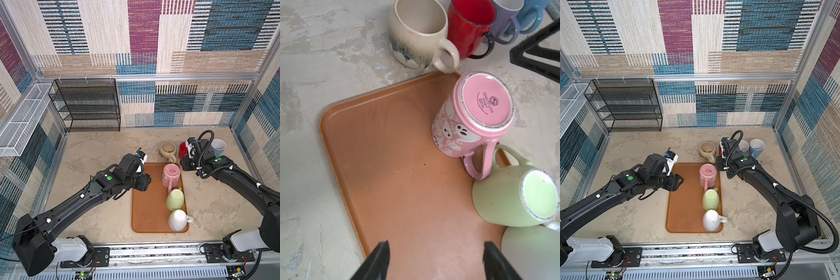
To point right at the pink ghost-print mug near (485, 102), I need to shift 63 mm to the right and 27 mm up.
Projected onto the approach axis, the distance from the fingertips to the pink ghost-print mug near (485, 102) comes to 148 mm.
